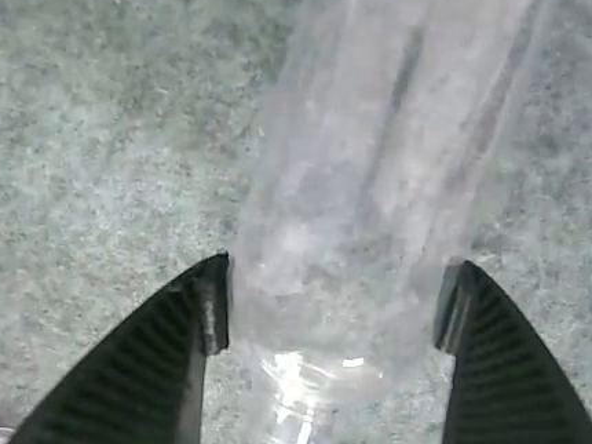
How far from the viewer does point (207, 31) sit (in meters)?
0.137

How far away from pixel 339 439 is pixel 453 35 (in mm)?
125

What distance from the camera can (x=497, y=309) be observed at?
0.116 metres

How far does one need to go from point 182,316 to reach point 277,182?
0.050 metres

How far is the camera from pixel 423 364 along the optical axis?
0.179 metres

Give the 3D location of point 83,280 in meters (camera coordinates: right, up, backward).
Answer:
(-0.057, -0.016, -0.172)

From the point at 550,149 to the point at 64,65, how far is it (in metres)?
0.115

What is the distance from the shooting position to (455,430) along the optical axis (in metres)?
0.092

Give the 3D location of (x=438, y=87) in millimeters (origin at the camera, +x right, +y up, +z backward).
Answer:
(33, 31, -140)

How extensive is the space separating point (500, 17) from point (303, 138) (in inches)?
2.05

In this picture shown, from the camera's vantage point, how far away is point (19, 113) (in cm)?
15.0

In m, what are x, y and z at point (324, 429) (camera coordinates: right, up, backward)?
(0.009, -0.063, -0.194)

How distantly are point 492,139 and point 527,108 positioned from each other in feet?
0.035

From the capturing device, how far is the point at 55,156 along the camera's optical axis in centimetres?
15.5

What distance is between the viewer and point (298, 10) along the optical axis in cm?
13.4

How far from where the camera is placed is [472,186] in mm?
150

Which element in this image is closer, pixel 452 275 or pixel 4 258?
pixel 452 275

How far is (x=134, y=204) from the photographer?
160 millimetres

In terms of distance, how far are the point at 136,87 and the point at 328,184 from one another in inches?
1.98
